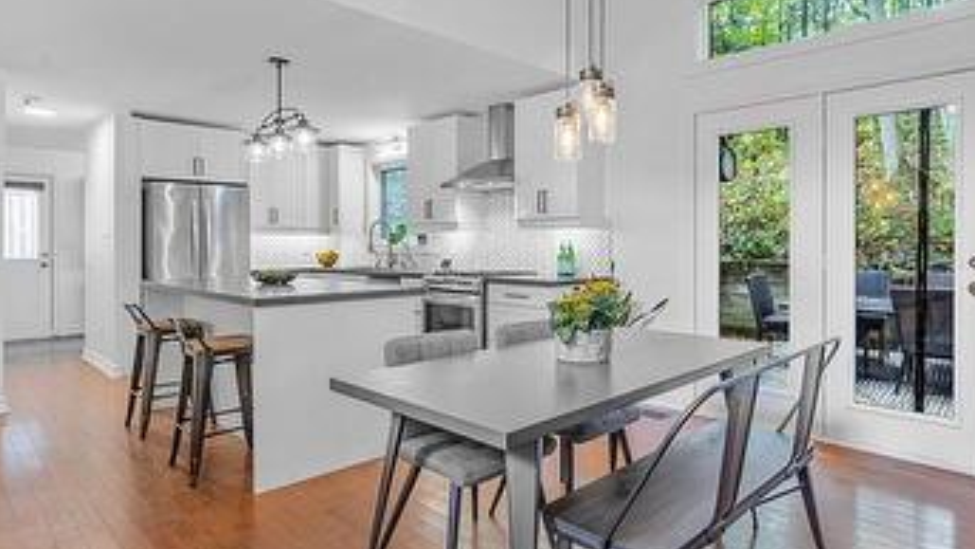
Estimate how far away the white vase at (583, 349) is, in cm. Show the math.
Edges: (554, 345), (612, 343)
Real size ≈ 20.0 cm
Size in the image = √((612 - 554)² + (345 - 343)²) = 58 px
Focal length ≈ 630 px
Depth = focal length × real size / size in the image = 630 × 20.0 / 58 = 217.2 cm
